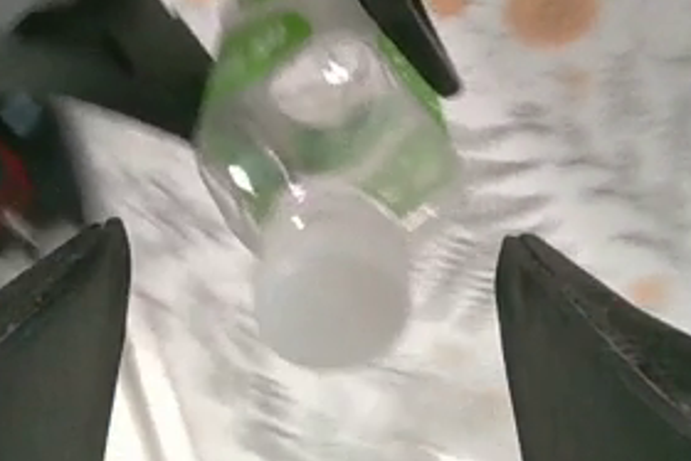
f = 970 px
<question>how wide is the white cap, more than 0.05 meters?</question>
<answer>Nope.</answer>
<question>Guess how far the bottle is from the lens.</question>
<answer>0.221 meters.</answer>
